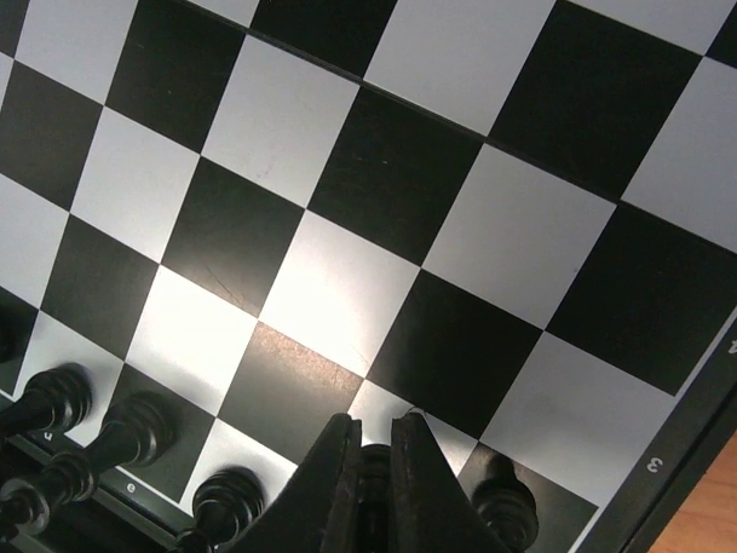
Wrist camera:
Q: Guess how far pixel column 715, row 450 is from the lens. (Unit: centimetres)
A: about 10.4 cm
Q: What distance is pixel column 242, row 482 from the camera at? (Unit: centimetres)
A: about 13.0 cm
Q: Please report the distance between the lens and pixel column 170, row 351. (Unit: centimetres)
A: about 13.1 cm
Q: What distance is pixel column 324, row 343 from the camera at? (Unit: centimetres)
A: about 12.0 cm
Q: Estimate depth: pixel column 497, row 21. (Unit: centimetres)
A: about 10.1 cm
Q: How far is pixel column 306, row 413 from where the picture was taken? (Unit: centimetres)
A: about 12.4 cm
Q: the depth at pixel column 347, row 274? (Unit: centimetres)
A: about 11.6 cm
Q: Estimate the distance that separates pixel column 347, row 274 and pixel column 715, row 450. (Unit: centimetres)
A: about 9.2 cm
